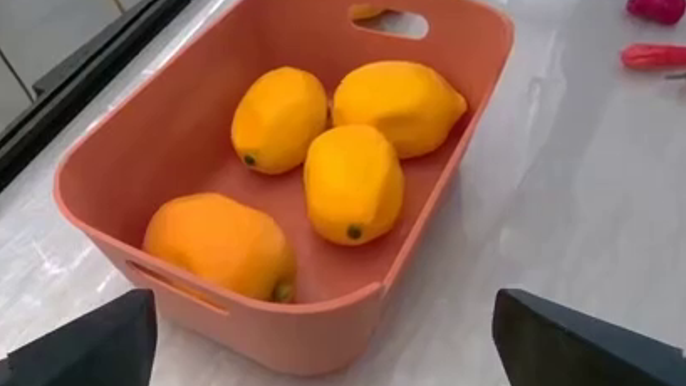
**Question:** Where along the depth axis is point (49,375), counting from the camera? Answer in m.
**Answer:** 0.064 m.

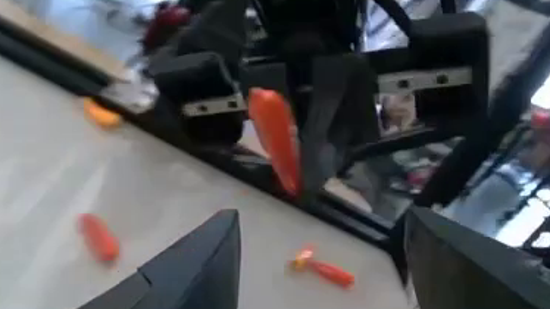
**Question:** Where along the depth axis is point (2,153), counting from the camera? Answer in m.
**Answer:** 0.421 m.

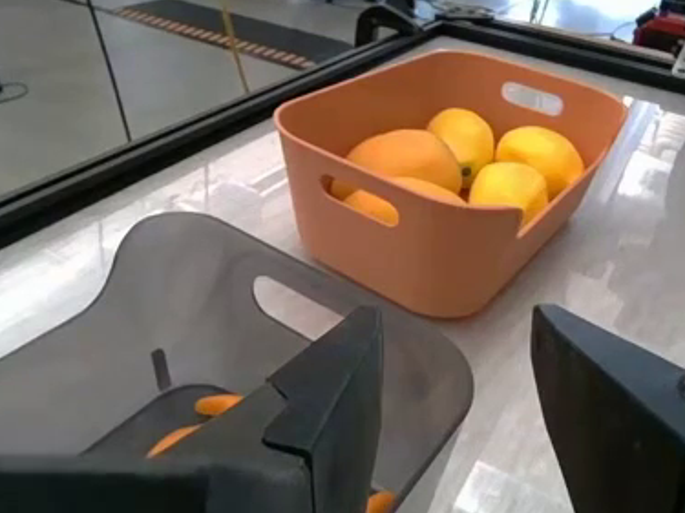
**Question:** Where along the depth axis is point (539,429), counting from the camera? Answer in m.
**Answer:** 0.253 m.

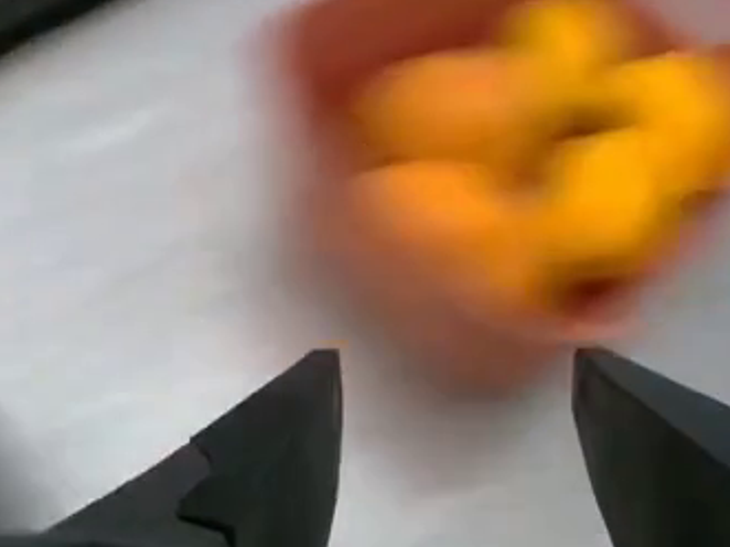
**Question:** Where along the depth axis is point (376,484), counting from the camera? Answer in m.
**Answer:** 0.237 m.

